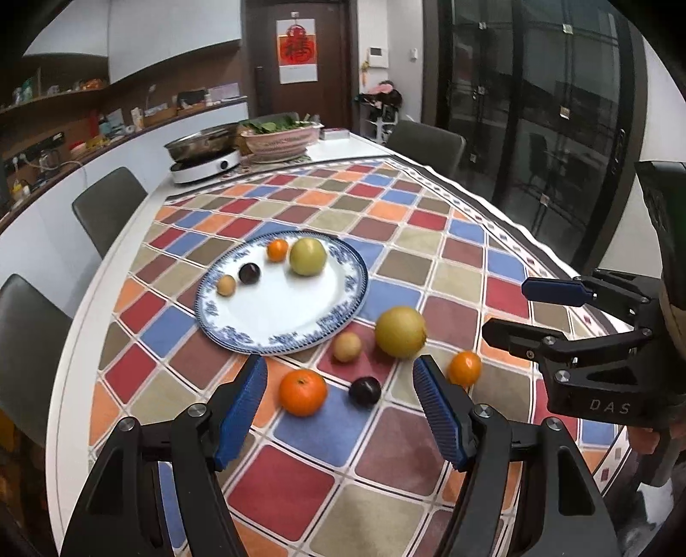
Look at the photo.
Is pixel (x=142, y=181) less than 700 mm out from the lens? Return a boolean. false
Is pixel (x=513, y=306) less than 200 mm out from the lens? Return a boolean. false
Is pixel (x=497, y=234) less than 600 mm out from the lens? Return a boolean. true
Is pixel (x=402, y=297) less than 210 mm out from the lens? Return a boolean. false
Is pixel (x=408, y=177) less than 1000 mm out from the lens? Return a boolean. true
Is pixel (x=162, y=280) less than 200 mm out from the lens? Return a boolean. false
